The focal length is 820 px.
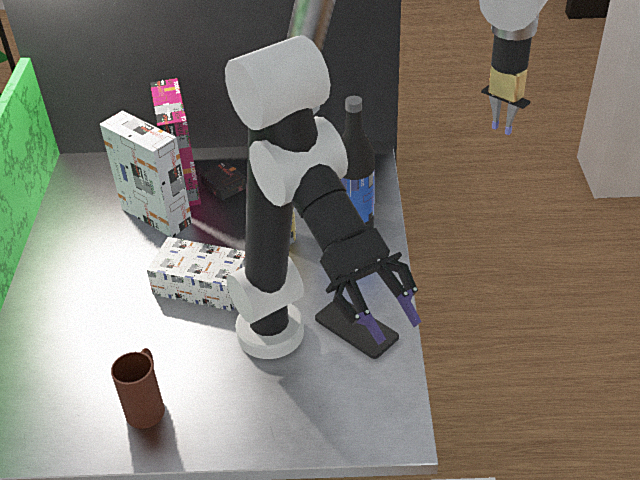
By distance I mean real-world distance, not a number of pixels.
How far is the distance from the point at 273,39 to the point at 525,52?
1.902 feet

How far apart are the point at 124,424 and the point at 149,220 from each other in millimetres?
493

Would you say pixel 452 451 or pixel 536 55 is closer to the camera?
pixel 452 451

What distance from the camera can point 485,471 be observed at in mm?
2247

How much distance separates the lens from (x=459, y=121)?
138.34 inches

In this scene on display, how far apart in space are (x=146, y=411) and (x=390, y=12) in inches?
36.55

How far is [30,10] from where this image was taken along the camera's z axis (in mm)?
1656

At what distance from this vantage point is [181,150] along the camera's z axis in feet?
5.368

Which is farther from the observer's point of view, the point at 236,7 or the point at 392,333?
the point at 236,7

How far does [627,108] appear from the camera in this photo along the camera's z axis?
2826mm

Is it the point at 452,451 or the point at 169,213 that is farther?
the point at 452,451

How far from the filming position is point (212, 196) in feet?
5.757

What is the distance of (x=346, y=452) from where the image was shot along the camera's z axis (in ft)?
4.162

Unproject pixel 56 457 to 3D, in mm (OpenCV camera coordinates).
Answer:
(-414, 341, 1282)

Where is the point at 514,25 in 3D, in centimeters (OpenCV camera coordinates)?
(30.5, -33.6, 128.0)

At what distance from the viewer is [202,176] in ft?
5.797

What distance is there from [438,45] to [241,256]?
2780 millimetres
